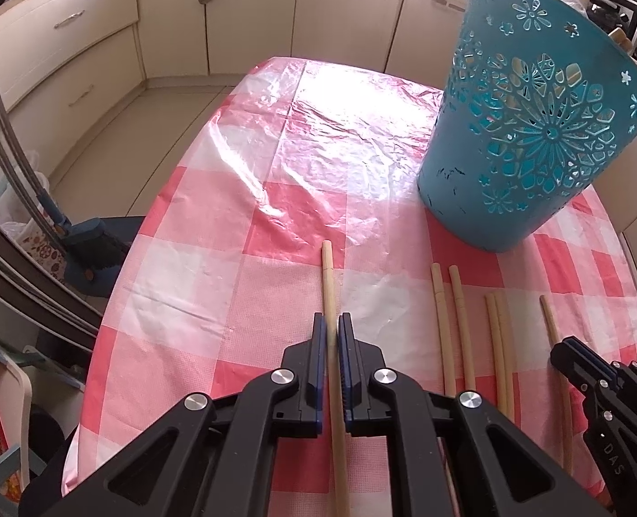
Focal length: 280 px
Judging from the image, how far is the teal cut-out basket seen at [528, 129] from the pale wooden chopstick seen at [329, 274]?
1. 0.13 m
2. 0.08 m
3. 0.05 m
4. 0.21 m
1
dist the spot at [141, 204] to the red-and-white checked tablecloth seen at [238, 283]?
1. 0.74 m
2. 0.42 m
3. 0.24 m
1
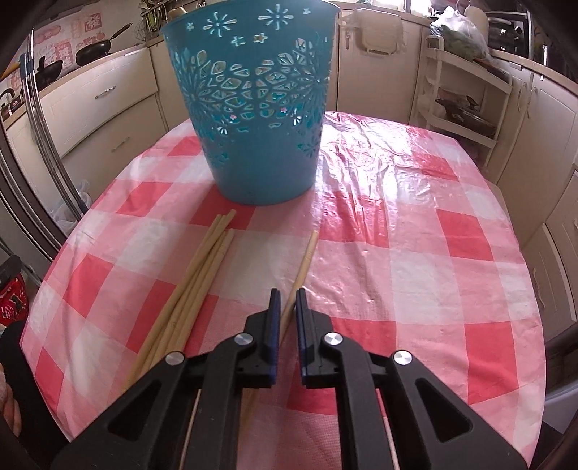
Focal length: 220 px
Judging from the image, how far is the spot at [332, 203] from the pink checked tablecloth seen at [415, 253]?
1. 0.02 m
2. 0.08 m
3. 0.04 m
2
dist the spot at [260, 203] to the turquoise cut-out basket seen at [253, 109]?
1. 0.05 m
2. 0.08 m
3. 0.13 m
4. 0.22 m
2
